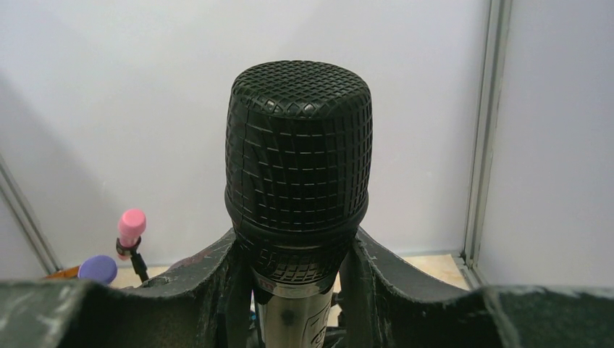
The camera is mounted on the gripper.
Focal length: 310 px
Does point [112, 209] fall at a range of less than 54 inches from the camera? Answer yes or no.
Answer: yes
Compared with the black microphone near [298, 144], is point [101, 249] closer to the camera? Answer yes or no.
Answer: no
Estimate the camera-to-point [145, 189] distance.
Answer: 32.5 inches
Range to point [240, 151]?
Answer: 3.2 inches
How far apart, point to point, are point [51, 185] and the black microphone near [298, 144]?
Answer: 40.5 inches
